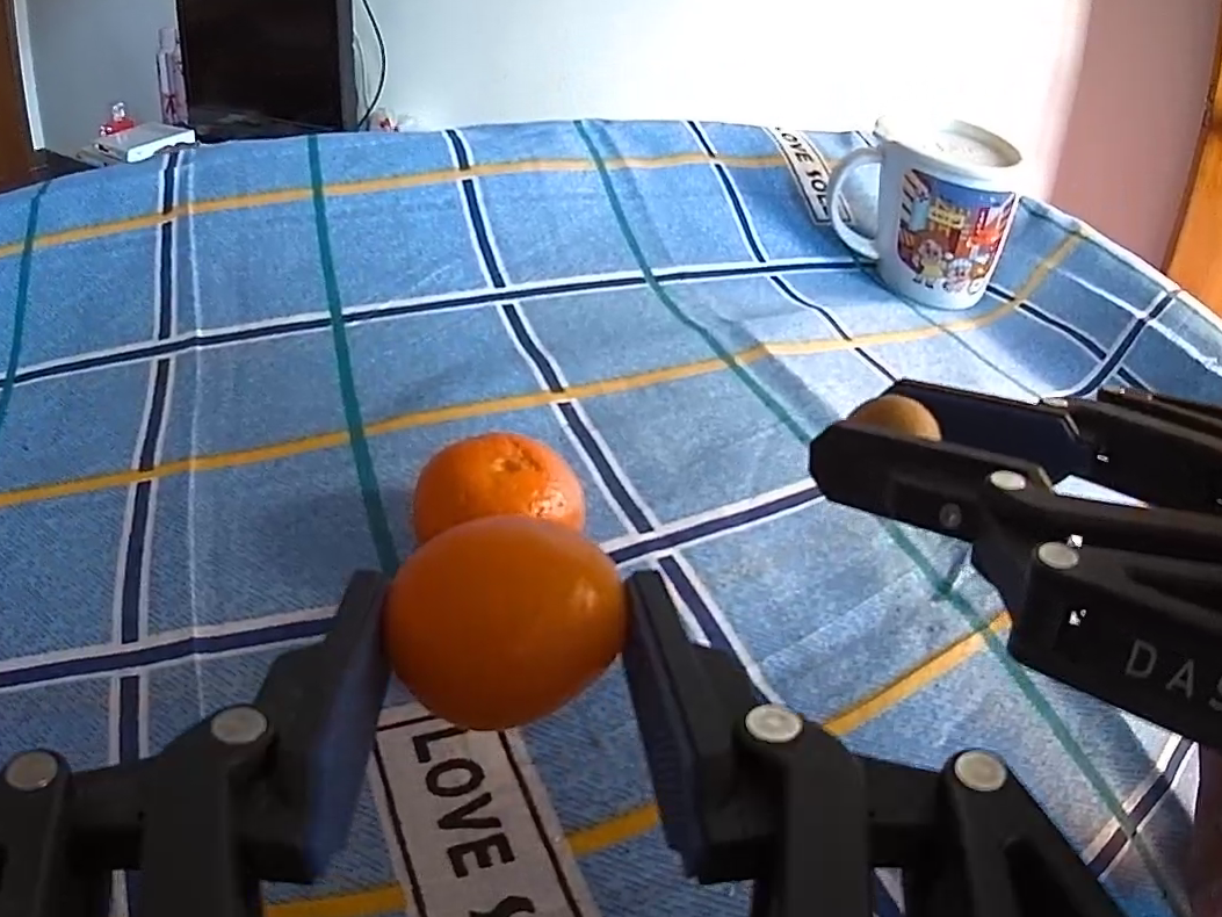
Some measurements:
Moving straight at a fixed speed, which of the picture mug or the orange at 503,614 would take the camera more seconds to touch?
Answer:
the picture mug
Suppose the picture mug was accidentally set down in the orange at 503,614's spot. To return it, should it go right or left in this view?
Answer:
right
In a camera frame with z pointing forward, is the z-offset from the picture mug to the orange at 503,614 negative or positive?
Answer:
negative
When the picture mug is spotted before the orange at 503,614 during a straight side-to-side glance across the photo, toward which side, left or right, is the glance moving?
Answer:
left
